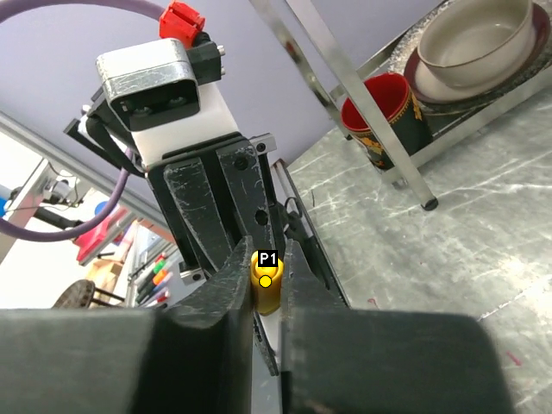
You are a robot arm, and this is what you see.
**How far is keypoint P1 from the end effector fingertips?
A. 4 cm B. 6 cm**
A

